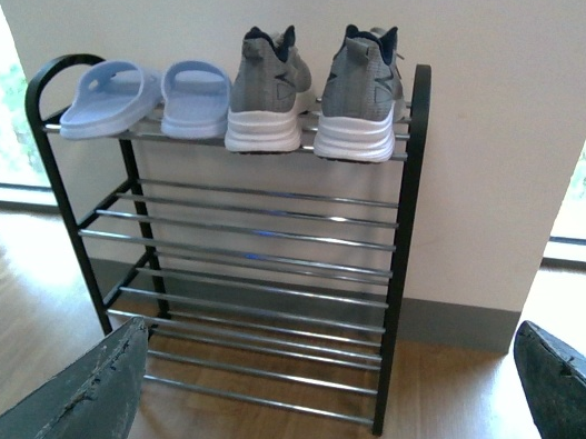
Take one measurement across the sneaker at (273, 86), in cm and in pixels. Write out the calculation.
Real size ≈ 12.4 cm
Edges: (265, 151), (280, 34)
Size in the image = √((280 − 265)² + (151 − 34)²) = 118 px
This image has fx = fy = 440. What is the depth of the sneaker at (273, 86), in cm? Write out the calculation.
Distance = focal length × real size / size in the image = 440 × 12.4 / 118 = 46.2 cm
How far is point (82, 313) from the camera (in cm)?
101.9
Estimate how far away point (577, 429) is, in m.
0.079
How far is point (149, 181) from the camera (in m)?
0.814
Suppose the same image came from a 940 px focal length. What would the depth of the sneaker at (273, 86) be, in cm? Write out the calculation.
Distance = focal length × real size / size in the image = 940 × 12.4 / 118 = 98.8 cm
